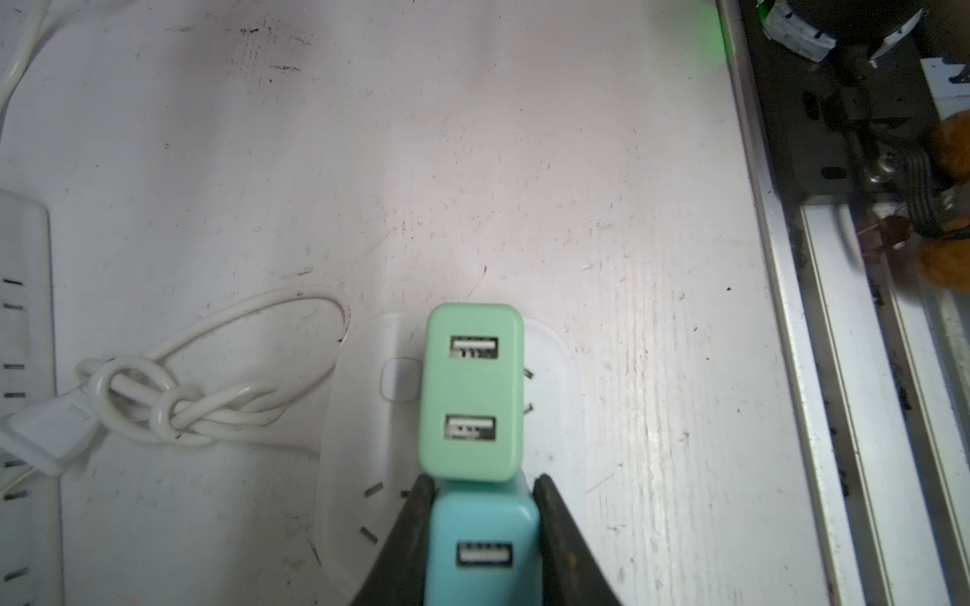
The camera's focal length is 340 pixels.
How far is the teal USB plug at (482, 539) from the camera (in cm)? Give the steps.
Physical size ≈ 2.5 cm
Opposite edges: (428, 539), (538, 539)
Size in pixels = 538 - 428 = 110 px
Distance from the camera = focal length · physical size / size in pixels = 340 · 2.5 / 110 = 7.7 cm
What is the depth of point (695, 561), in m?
0.137
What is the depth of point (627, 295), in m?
0.163
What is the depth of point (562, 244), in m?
0.171
